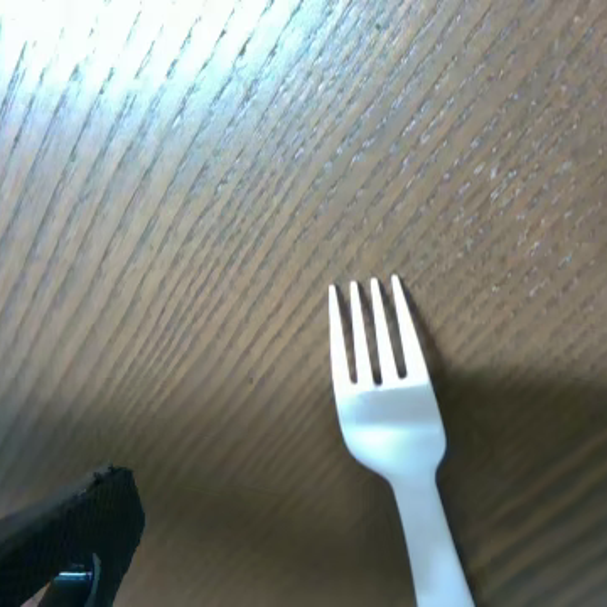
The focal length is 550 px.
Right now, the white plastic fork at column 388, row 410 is 41 millimeters from the gripper tips.
